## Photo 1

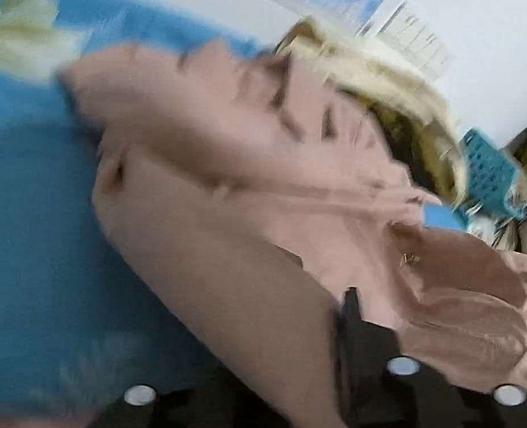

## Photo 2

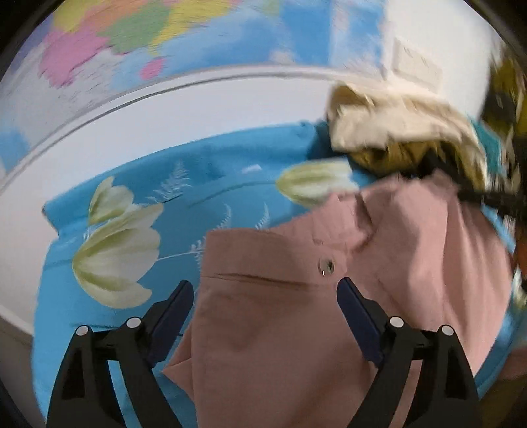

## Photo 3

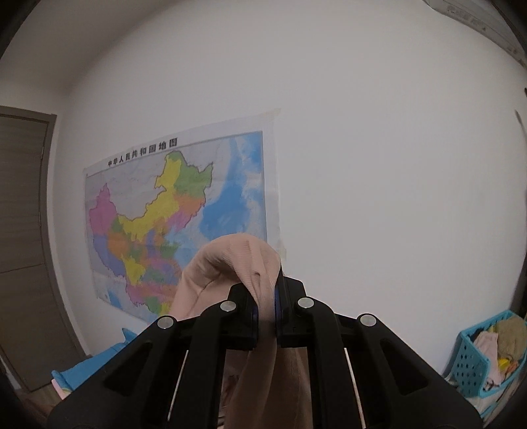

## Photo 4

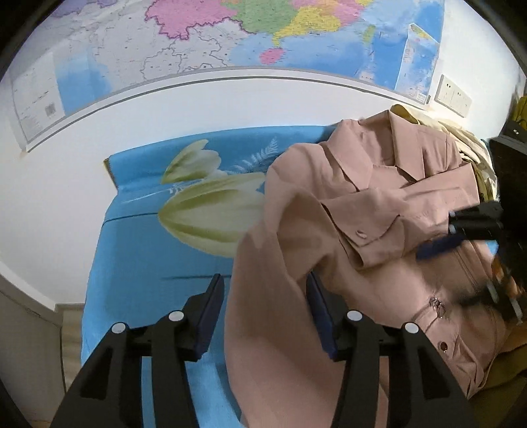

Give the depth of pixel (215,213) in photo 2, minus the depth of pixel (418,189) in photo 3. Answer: -119 mm
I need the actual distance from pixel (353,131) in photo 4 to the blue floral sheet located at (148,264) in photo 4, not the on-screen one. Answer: 396 mm
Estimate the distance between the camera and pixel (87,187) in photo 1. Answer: 212 mm
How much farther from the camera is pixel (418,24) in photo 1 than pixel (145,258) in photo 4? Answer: 373 mm
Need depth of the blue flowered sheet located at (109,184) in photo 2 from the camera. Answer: 257 mm
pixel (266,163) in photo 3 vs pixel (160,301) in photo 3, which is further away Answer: pixel (160,301) in photo 3
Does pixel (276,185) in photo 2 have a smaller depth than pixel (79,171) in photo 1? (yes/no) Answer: no
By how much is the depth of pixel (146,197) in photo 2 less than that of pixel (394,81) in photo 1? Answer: 252 mm
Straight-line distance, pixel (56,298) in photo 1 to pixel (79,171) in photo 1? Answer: 97 mm
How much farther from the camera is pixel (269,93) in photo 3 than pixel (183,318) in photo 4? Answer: 387 mm
